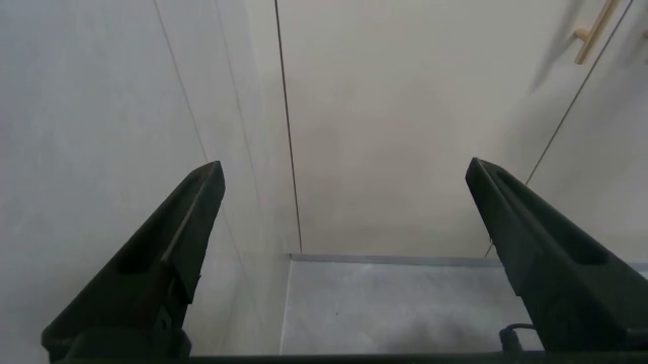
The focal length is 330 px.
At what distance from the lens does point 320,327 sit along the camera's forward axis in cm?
70.6

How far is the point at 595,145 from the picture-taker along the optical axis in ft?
1.811

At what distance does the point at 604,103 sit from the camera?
50.0cm

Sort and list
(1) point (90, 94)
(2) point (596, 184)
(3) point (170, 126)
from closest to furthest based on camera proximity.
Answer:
1. (1) point (90, 94)
2. (3) point (170, 126)
3. (2) point (596, 184)

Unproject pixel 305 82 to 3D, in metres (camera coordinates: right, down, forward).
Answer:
(-0.027, -0.152, 0.481)

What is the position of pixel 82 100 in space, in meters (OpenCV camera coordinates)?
(-0.104, -0.037, 0.140)

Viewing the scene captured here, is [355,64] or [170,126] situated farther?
[355,64]

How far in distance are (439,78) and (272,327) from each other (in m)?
0.501

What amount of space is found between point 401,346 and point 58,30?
0.733 meters

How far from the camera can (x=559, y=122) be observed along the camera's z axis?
52.3 cm

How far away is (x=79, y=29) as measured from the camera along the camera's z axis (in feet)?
0.454

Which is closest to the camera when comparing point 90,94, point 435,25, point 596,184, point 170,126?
point 90,94

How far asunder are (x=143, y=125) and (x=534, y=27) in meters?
0.475

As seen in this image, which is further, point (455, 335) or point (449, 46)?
point (455, 335)

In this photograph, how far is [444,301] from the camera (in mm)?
751

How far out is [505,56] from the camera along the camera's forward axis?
0.449 meters

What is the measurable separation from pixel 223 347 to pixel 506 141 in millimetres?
516

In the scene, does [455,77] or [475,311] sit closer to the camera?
[455,77]

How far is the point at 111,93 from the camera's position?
159mm

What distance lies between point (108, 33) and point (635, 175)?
81.1 centimetres

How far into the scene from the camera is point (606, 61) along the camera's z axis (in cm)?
45.7

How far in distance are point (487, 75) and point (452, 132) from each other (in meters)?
0.101

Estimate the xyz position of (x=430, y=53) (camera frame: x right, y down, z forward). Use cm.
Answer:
(14.5, -18.2, 44.7)
